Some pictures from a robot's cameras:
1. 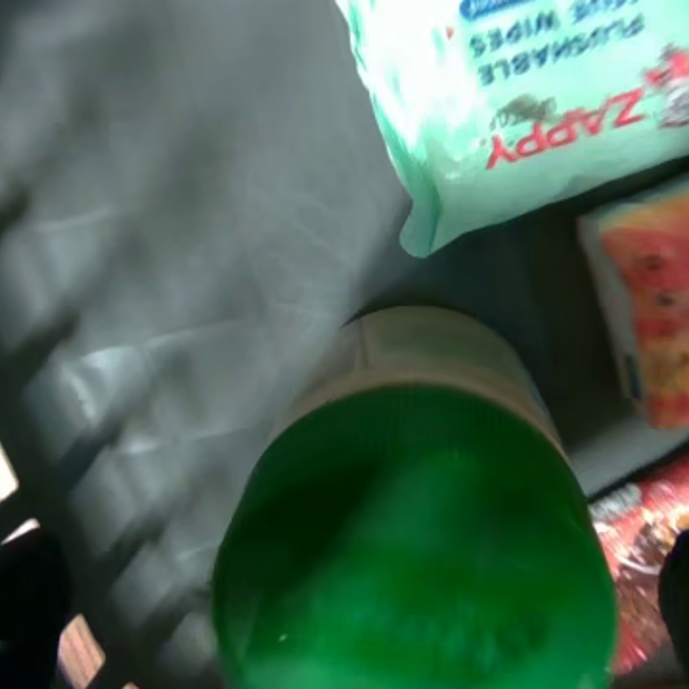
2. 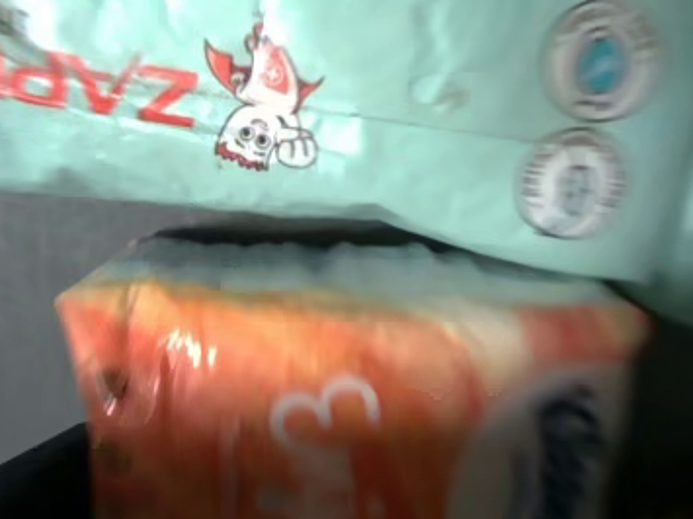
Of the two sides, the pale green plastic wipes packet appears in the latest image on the right.
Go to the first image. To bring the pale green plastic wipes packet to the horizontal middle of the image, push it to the left.
